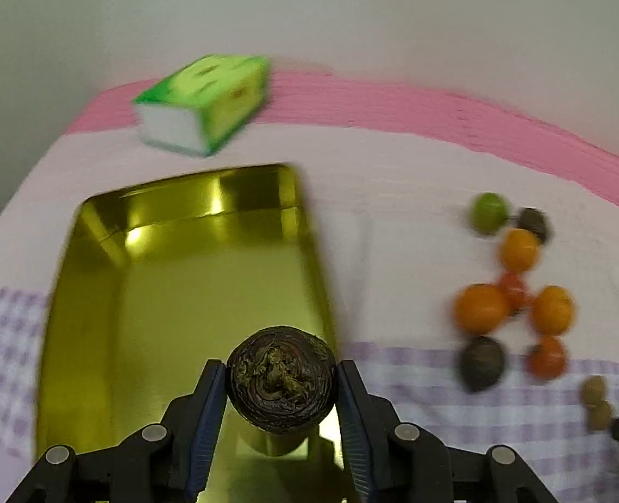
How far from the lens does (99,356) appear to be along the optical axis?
19.4 centimetres

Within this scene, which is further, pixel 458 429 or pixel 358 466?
pixel 458 429

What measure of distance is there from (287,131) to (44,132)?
0.592 meters

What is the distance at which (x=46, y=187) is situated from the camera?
306mm

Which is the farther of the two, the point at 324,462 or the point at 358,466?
the point at 324,462

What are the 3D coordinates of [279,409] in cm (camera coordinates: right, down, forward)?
(-0.9, 5.0, 9.8)

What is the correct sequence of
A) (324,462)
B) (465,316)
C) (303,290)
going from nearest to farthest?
(324,462)
(465,316)
(303,290)

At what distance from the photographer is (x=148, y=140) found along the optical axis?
345 mm

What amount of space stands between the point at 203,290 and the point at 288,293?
61mm

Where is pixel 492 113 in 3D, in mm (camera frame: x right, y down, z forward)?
(273, -209, 413)

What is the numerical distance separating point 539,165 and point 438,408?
1.135ft

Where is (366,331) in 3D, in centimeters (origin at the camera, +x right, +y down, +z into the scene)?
(3.9, 5.2, 21.7)

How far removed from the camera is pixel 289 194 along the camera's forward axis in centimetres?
26.0

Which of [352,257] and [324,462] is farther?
[352,257]

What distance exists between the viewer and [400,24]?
1.221 feet

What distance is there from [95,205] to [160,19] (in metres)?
0.352

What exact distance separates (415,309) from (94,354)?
9.15 inches

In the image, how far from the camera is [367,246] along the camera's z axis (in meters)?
0.259

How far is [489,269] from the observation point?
250 mm

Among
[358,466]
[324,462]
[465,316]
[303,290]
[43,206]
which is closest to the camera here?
[358,466]

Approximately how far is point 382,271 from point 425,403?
0.101 metres

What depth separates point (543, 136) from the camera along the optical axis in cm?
39.8

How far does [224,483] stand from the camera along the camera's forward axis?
0.155m
